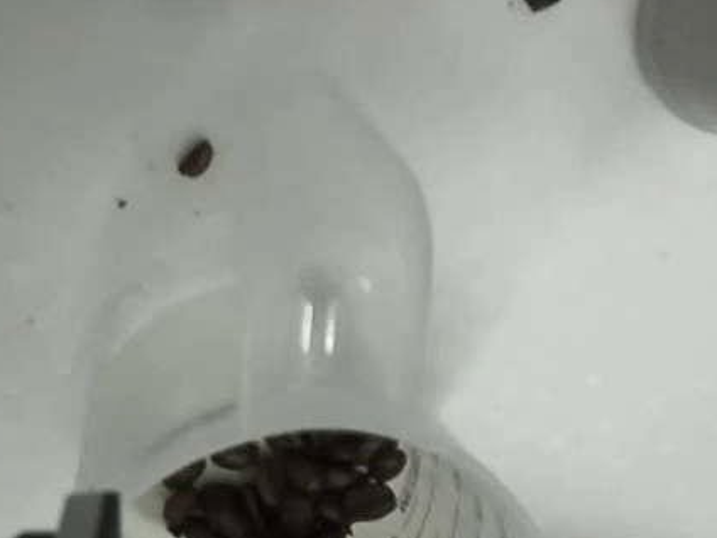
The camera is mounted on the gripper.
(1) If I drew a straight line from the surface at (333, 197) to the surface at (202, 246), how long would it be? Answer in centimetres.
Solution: Approximately 2.9 centimetres
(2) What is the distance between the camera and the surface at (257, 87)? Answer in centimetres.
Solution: Approximately 25.1 centimetres
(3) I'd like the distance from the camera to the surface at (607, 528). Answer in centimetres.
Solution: Approximately 30.2 centimetres
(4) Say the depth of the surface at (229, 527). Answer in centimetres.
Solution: Approximately 26.5 centimetres
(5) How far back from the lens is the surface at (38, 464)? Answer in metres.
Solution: Approximately 0.268 metres
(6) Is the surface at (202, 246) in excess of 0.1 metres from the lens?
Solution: Yep
